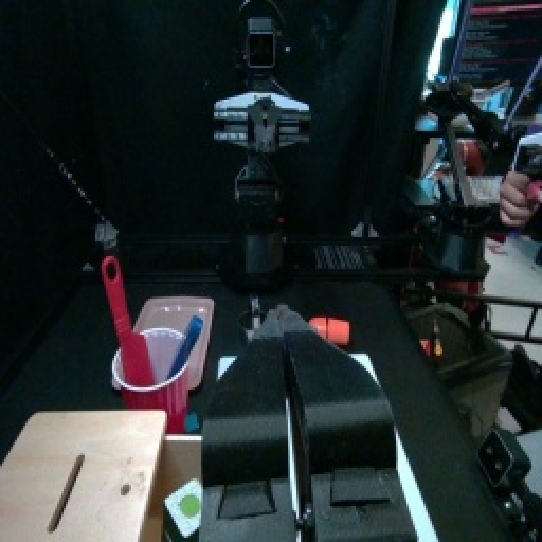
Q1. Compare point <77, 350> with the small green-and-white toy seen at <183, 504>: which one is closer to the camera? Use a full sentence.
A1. Checking point <77, 350> against the small green-and-white toy seen at <183, 504>, the one with less depth is the small green-and-white toy seen at <183, 504>.

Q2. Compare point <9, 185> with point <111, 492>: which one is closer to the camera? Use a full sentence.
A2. Checking point <9, 185> against point <111, 492>, the one with less depth is point <111, 492>.

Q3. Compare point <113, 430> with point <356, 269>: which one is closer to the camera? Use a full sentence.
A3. Checking point <113, 430> against point <356, 269>, the one with less depth is point <113, 430>.

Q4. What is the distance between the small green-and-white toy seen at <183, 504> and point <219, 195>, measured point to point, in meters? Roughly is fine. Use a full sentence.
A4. A string stretched from the small green-and-white toy seen at <183, 504> to point <219, 195> would measure 0.68m.

